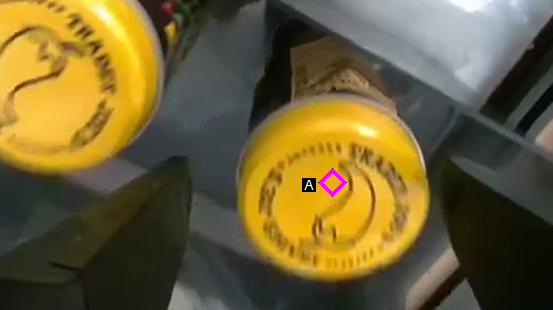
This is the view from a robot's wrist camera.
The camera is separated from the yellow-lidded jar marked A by 113 millimetres.
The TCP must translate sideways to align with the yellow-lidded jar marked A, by 3 millimetres right.
